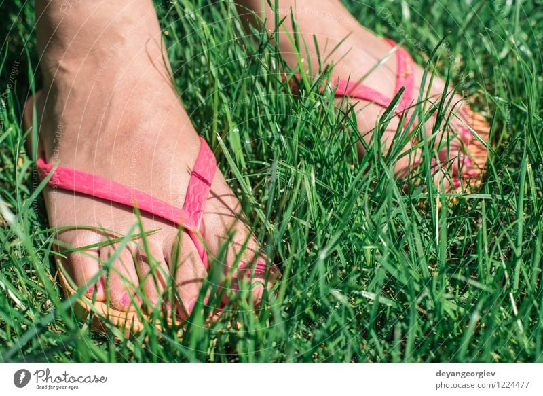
What is the true 3D distance from the pink sandal seen at [148, 206] to point [120, 255]?
Options: 1.1 inches | 2.1 inches

1.1 inches

depth of the pink sandal seen at [148, 206]
Options: 24.2 inches | 14.9 inches

14.9 inches

How far off is point [304, 316] from whoever took this picture?
Options: 46.4 inches | 12.9 inches | 24.5 inches

12.9 inches

Which is farther away in this picture, point [89, 17] or point [513, 326]?
Options: point [89, 17] | point [513, 326]

point [89, 17]

From where this photo was taken, how far away is point [120, 255]?
Options: 14.6 inches | 25.0 inches

14.6 inches

